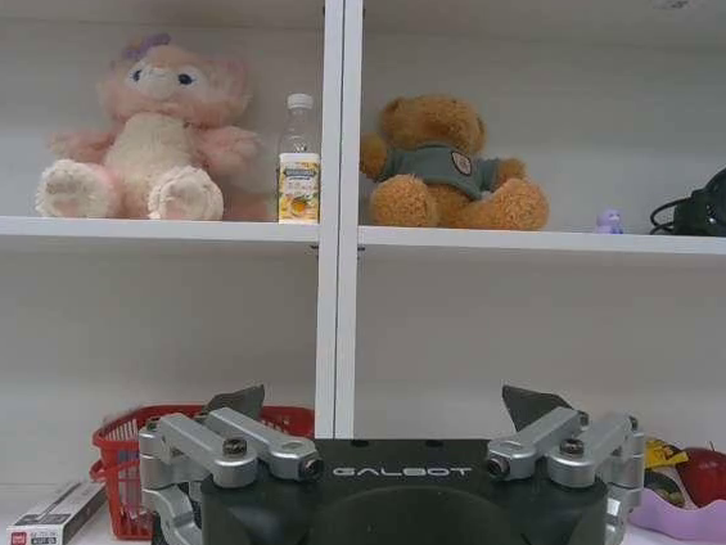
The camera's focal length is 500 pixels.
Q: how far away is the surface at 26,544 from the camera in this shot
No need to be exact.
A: About 52 cm.
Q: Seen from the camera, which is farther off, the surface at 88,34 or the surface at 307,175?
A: The surface at 88,34.
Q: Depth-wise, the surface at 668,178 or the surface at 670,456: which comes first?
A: The surface at 670,456.
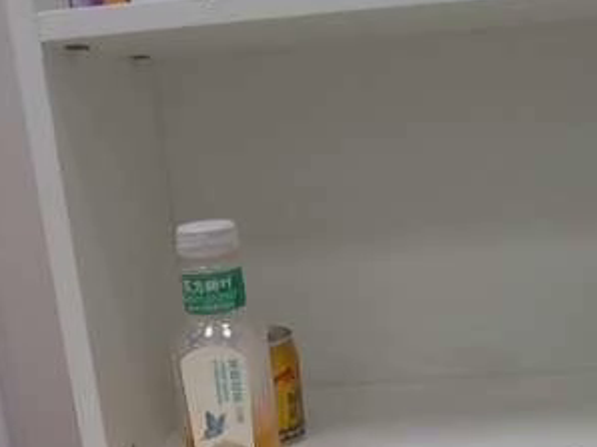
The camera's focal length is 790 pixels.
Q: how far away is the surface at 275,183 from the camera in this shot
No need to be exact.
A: About 75 cm.
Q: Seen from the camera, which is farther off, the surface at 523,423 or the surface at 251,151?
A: The surface at 251,151.
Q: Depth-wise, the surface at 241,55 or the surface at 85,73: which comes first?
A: The surface at 85,73.
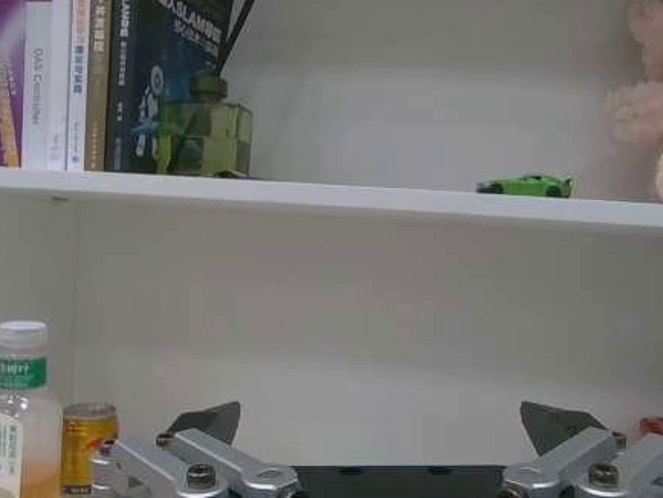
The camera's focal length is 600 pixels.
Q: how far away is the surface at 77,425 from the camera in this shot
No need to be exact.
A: About 64 cm.
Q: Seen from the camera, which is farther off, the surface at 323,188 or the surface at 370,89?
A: The surface at 370,89.
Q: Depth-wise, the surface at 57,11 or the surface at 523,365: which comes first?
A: The surface at 57,11.
